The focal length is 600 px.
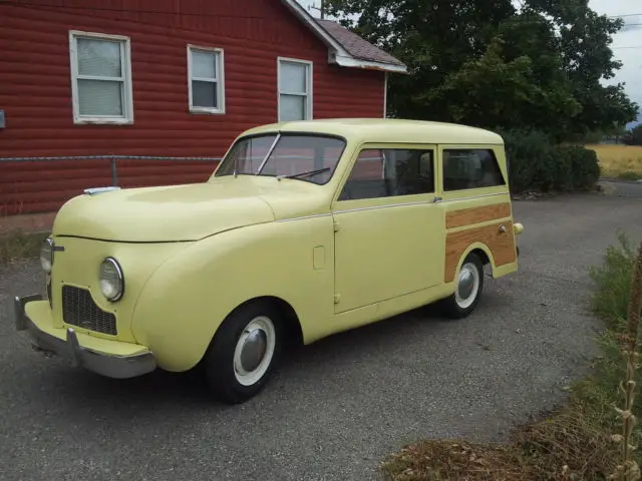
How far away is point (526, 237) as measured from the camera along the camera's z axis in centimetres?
1003

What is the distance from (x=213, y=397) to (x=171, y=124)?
8.43 meters

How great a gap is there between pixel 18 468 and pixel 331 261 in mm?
2128

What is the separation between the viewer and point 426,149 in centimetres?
494

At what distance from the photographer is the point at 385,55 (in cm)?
1502

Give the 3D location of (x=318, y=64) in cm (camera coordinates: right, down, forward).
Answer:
(-6, -395, 1348)

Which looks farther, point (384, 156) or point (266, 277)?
point (384, 156)

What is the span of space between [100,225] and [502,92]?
56.0ft

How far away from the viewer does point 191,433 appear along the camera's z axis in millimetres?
3309

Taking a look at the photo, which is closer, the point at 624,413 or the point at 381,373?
the point at 624,413

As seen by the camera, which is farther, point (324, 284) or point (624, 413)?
point (324, 284)

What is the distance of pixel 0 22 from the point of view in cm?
896

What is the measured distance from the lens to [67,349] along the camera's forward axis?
329cm

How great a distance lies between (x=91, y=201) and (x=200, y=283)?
0.98 meters

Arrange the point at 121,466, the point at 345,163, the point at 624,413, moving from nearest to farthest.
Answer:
1. the point at 624,413
2. the point at 121,466
3. the point at 345,163

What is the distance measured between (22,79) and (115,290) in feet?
24.8

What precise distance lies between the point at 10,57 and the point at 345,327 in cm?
770

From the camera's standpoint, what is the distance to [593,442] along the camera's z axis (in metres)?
2.93

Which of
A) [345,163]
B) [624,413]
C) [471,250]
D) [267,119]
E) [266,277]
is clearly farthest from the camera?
[267,119]

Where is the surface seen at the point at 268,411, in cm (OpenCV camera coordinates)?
(-31, 102, 359)

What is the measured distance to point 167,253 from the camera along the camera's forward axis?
321cm

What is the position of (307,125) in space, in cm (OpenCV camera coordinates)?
(-10, -89, 464)

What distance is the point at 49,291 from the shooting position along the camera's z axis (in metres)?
3.79
